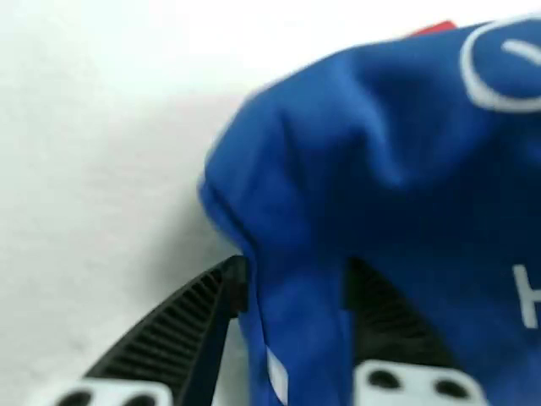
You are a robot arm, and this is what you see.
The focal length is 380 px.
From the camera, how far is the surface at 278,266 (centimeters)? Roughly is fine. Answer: It's 14 cm away.
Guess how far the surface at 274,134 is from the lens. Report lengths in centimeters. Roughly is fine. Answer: 11 cm, roughly.
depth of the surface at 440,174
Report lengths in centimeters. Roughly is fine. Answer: The depth is 11 cm.
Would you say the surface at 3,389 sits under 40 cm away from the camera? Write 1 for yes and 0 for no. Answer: 1
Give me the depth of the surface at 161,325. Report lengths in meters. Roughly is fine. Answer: Looks like 0.09 m.
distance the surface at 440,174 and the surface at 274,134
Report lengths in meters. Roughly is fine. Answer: It's about 0.05 m.
